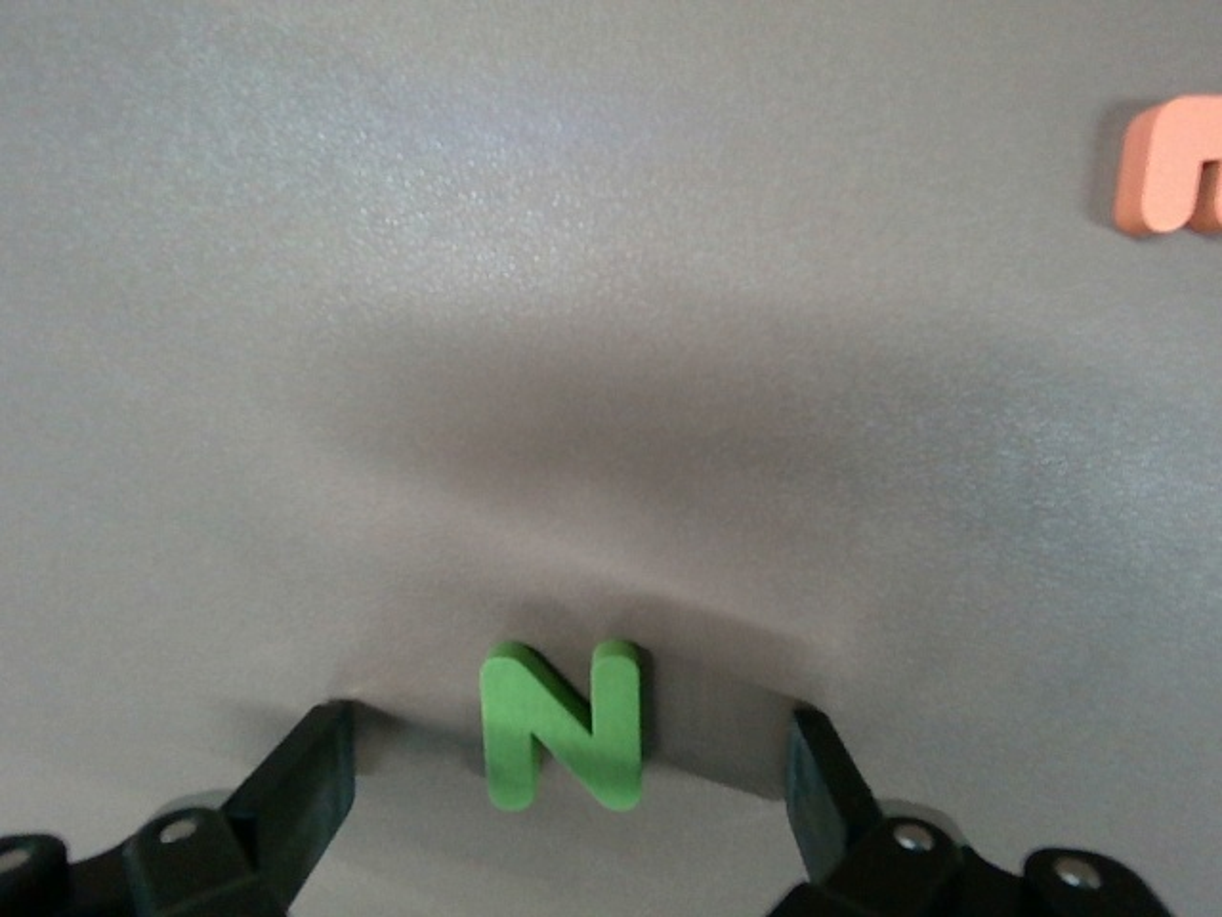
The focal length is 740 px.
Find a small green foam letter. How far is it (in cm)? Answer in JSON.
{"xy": [531, 707], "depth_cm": 13.6}
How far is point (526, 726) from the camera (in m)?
0.14
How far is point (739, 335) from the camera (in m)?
0.13
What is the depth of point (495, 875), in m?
0.15
